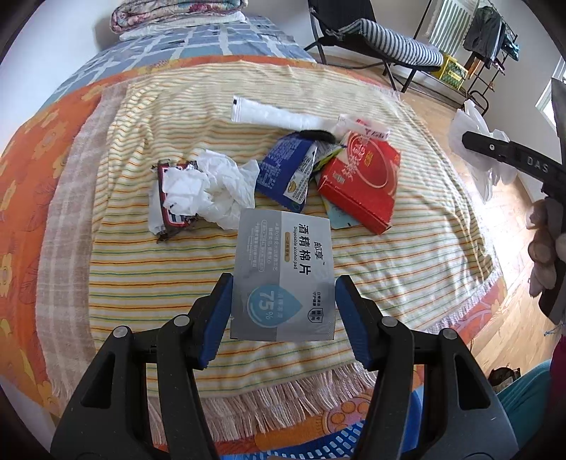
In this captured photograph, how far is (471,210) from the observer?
0.270 m

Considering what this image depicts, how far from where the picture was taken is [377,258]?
0.185 metres

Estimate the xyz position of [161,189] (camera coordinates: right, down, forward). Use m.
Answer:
(-0.102, -0.029, 0.160)

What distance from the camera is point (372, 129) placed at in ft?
0.705

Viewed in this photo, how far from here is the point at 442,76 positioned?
119.2cm

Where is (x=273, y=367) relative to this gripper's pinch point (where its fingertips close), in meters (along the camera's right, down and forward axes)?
(-0.007, 0.068, 0.001)

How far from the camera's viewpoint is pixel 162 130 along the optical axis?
0.212m

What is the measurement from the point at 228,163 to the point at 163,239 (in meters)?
0.080

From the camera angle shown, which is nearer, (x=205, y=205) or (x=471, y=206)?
(x=205, y=205)

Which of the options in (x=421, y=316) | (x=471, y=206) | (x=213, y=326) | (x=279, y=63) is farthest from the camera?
(x=279, y=63)

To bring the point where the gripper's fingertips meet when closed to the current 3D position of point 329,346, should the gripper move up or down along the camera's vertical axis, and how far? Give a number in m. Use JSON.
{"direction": "down", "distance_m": 0.059}

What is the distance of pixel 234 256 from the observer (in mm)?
162

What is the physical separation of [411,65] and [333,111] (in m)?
0.895

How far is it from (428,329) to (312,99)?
342 mm

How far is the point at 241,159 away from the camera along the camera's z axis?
0.689 feet

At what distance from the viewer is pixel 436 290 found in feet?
0.611

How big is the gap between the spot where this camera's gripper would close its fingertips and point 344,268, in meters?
0.067

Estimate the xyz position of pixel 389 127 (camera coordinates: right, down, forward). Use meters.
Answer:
(0.178, -0.162, 0.313)

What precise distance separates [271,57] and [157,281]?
1.730ft

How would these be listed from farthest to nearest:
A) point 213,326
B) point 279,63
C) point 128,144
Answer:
1. point 279,63
2. point 128,144
3. point 213,326

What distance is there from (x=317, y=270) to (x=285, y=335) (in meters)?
0.042

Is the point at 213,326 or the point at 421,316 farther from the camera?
the point at 421,316

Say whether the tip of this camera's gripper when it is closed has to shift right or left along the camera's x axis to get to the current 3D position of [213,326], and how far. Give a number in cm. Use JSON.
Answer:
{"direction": "left", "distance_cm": 2.8}

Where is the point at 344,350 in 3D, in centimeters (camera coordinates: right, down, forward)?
(4.7, 9.9, 14.5)

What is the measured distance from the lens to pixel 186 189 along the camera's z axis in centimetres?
12.4

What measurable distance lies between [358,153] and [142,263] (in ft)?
0.751

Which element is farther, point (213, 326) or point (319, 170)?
point (319, 170)
